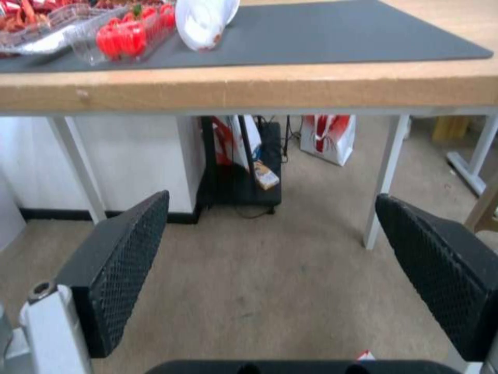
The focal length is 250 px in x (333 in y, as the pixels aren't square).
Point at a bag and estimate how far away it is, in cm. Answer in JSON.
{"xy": [327, 135], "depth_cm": 144.7}
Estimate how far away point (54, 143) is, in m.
1.078
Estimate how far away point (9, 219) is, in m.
1.183
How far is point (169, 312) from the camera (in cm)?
91.3
